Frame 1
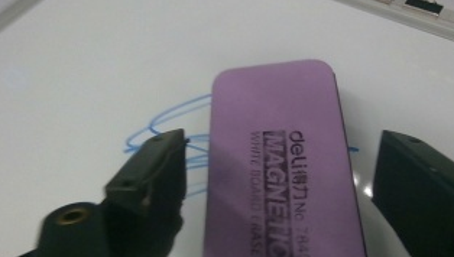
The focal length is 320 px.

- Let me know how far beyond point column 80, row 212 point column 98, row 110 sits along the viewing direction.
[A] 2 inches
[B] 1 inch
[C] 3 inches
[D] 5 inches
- [D] 5 inches
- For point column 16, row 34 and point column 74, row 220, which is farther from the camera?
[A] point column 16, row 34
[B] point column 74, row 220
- [A] point column 16, row 34
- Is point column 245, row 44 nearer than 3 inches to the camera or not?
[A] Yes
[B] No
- [B] No
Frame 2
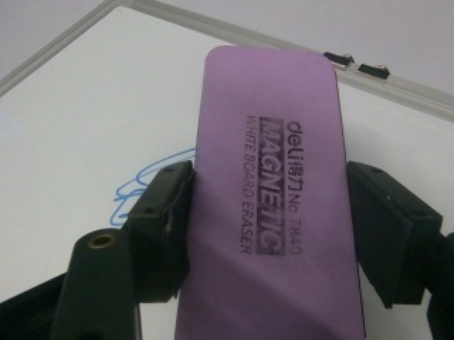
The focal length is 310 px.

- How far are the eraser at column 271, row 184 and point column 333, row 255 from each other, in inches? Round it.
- 1 inch
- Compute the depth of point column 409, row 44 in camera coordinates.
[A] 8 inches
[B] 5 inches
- [A] 8 inches
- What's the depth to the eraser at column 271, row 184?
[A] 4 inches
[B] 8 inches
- [A] 4 inches
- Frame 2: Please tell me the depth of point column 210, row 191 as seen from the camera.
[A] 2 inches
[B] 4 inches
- [B] 4 inches
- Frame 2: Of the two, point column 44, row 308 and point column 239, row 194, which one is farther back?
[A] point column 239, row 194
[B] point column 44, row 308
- [A] point column 239, row 194
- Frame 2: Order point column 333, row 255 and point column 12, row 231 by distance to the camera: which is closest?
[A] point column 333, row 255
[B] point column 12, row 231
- [A] point column 333, row 255
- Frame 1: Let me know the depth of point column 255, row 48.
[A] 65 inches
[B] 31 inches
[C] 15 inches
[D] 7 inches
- [D] 7 inches
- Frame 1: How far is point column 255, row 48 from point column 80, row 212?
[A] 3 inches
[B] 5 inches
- [B] 5 inches
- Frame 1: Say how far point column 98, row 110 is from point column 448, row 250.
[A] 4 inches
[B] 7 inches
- [B] 7 inches
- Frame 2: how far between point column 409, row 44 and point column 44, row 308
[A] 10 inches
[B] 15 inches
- [A] 10 inches
